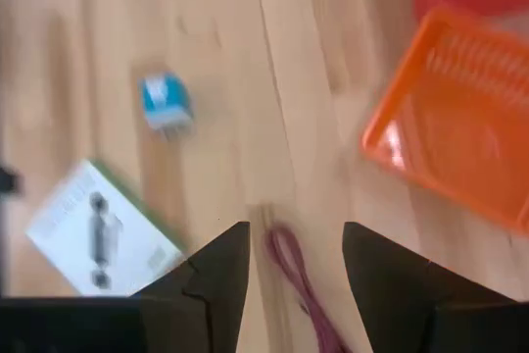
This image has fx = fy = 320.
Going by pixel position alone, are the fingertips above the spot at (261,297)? yes
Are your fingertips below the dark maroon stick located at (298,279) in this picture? no
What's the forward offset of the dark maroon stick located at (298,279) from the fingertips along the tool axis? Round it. approx. 0.12 m
